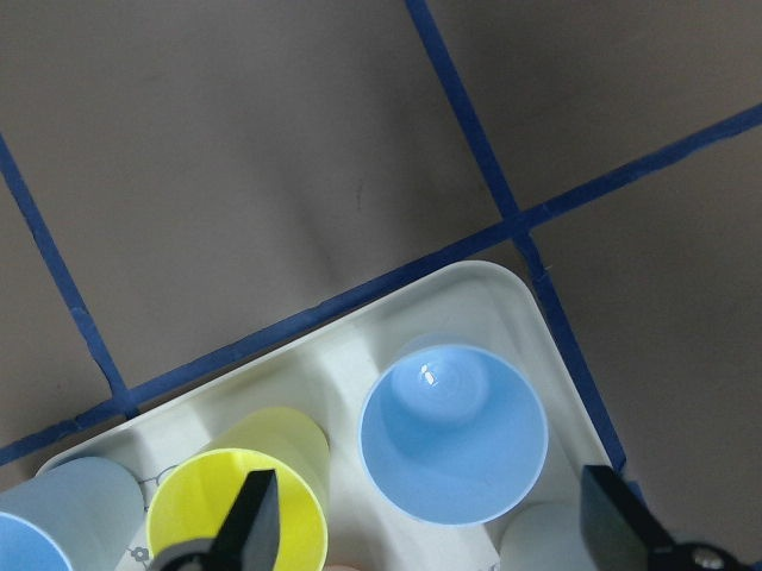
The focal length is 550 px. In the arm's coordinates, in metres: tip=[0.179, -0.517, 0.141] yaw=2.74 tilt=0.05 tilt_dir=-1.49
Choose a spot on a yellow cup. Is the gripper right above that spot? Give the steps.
Yellow cup: at (279, 439)
Spot straight below the gripper: (415, 375)
Offset right in the picture ≈ -0.063 m
Offset up in the picture ≈ -0.016 m
Picture right, in the arm's axes = (cos(yaw), sin(yaw)) = (cos(2.74), sin(2.74)) = (-0.920, 0.391)
Picture up, in the arm's axes = (-sin(yaw), cos(yaw)) = (-0.391, -0.920)
Move = offset right * picture right + offset up * picture up = -0.063 * (-0.920, 0.391) + (-0.016) * (-0.391, -0.920) = (0.064, -0.010) m
Target = tip + move = (0.179, -0.517) + (0.064, -0.010) = (0.243, -0.527) m
Length of the move = sqrt(0.064^2 + (-0.010)^2) = 0.065 m
Lined up (within 0.02 m)? 0.065 >= 0.02, so no
